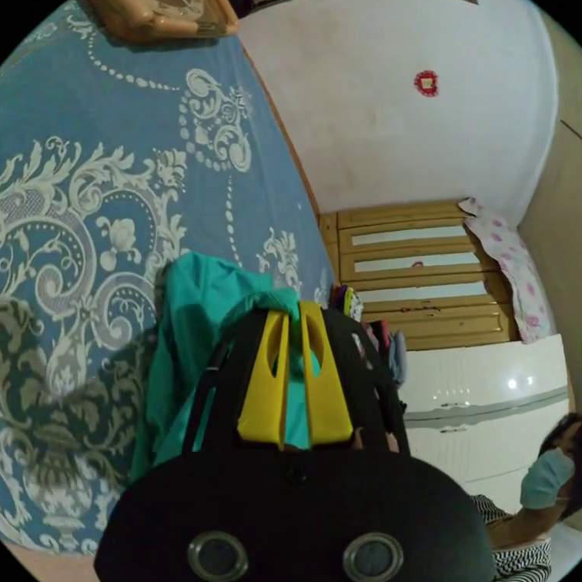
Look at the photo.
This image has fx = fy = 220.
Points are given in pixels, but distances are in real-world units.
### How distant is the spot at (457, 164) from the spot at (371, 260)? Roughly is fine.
approx. 1.8 m

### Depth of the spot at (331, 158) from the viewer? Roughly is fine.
approx. 2.5 m

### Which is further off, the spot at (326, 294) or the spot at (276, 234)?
the spot at (326, 294)

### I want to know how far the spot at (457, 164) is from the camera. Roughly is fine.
approx. 2.0 m

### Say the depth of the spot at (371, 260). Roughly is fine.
approx. 2.6 m

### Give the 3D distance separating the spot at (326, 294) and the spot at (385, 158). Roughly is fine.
approx. 2.2 m

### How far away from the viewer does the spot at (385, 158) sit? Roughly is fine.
approx. 2.3 m

